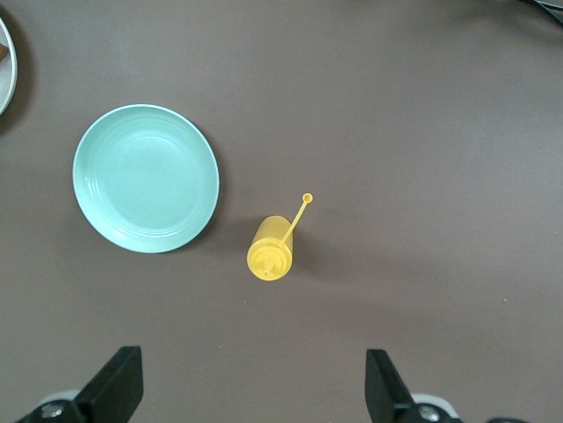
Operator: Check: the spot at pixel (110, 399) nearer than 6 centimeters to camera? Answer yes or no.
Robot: No.
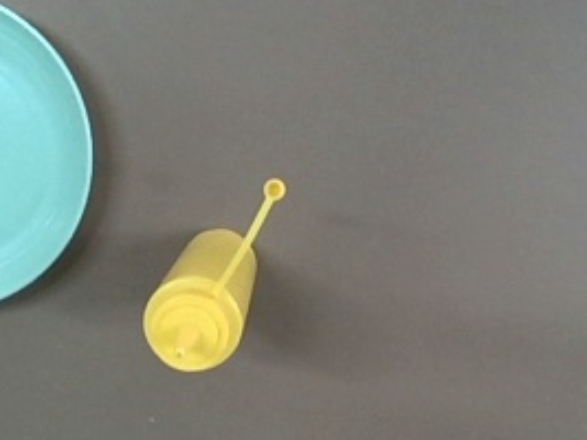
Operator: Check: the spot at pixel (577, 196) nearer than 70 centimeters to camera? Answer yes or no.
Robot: Yes.
